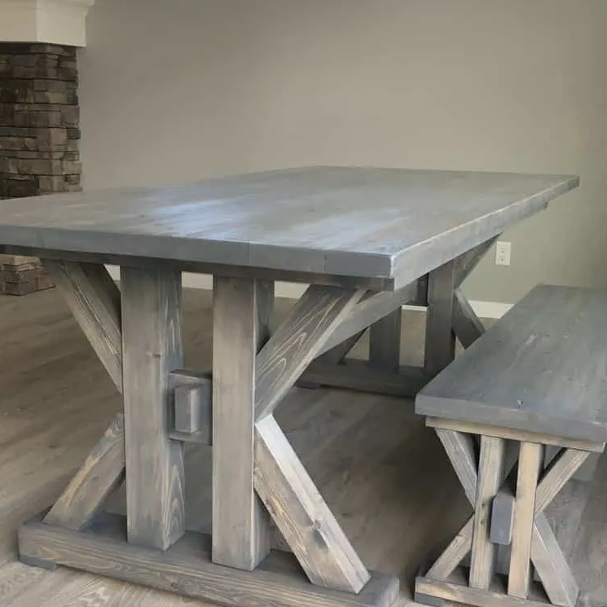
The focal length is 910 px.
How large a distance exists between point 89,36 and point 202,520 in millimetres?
3611

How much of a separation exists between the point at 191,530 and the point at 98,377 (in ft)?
4.64

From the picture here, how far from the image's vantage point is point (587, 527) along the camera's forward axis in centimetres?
214

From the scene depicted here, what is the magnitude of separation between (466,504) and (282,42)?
3.02 m

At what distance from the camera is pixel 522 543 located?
1717 mm

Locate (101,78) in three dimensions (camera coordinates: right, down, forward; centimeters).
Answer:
(-110, -122, 503)

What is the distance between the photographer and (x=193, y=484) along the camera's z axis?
7.70 ft

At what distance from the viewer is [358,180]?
2806mm

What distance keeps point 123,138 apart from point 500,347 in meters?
3.38

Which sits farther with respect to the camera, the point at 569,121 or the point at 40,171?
the point at 40,171

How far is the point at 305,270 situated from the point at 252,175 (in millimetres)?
1549

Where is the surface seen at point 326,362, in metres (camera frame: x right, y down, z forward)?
(0.08, 0.21, 3.24)

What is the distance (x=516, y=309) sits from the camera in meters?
2.63

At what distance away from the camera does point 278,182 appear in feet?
8.73

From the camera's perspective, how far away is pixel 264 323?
1696 mm

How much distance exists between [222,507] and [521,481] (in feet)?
1.89

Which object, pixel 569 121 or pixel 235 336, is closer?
pixel 235 336

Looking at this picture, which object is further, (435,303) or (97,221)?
(435,303)

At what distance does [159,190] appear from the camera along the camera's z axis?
89.3 inches

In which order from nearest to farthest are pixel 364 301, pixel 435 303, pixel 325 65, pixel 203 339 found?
pixel 364 301, pixel 435 303, pixel 203 339, pixel 325 65

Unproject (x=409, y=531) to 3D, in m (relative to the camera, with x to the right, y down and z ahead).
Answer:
(0.25, 0.53, 2.10)

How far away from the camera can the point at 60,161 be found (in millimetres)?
4988

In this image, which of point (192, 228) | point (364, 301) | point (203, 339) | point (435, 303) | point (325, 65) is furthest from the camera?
point (325, 65)
